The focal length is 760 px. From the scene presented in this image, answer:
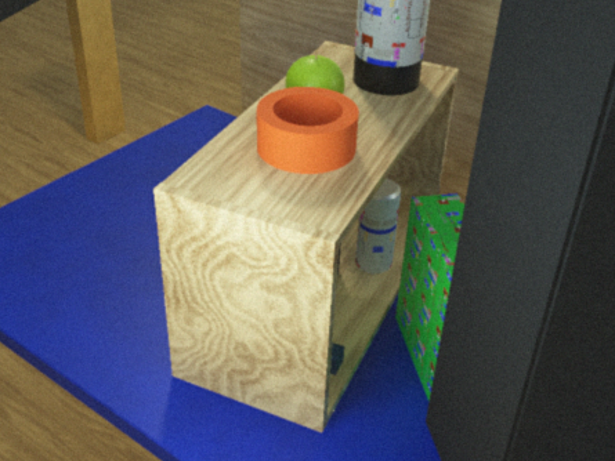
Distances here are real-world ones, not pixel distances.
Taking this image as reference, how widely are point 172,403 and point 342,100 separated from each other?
0.404 m

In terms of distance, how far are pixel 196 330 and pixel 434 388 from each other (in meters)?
0.274

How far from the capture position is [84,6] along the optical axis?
268.8 centimetres

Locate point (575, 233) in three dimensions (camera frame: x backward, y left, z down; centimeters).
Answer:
(-52.8, -18.6, 0.2)

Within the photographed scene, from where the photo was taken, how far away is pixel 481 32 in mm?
1202

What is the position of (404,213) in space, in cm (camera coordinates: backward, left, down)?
(-119.3, -15.1, -2.7)

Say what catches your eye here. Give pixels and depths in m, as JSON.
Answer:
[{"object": "can", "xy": [379, 229], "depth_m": 1.034}]

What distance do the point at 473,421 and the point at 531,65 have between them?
35.8 cm

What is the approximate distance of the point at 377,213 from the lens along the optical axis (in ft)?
3.341

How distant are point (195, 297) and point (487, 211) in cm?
34.3

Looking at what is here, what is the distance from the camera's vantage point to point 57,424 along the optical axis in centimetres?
190.8

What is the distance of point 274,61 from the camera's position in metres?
1.507

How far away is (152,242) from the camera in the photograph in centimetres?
115.0

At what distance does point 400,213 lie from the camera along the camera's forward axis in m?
1.196

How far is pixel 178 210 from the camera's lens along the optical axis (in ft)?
2.553
